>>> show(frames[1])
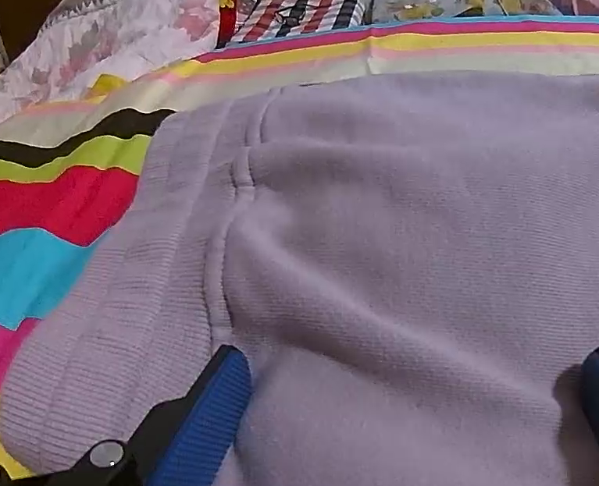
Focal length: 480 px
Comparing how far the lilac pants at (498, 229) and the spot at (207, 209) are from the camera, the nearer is the lilac pants at (498, 229).
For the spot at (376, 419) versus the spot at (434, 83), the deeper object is the spot at (434, 83).
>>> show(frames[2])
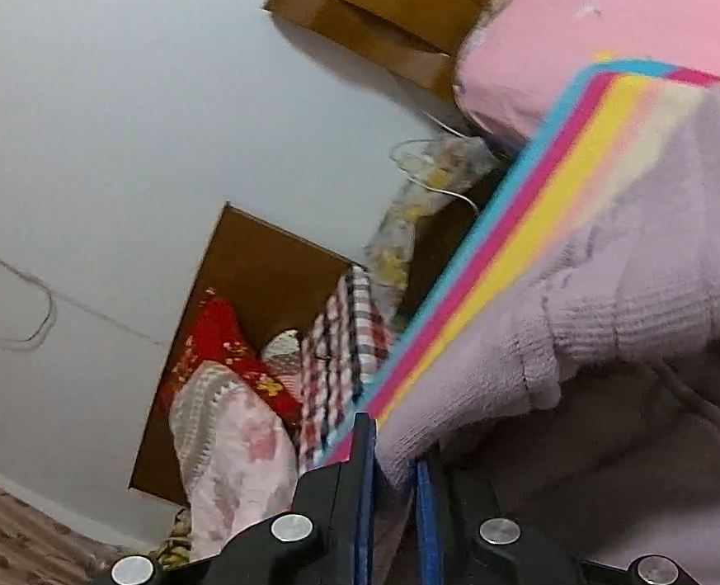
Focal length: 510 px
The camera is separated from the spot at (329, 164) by 157 centimetres.
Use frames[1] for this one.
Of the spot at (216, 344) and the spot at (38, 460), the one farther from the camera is the spot at (216, 344).
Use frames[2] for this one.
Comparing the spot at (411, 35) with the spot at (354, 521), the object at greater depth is the spot at (411, 35).
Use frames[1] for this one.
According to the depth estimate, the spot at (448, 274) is 11 centimetres from the camera.
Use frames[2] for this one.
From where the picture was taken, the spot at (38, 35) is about 133 centimetres away.
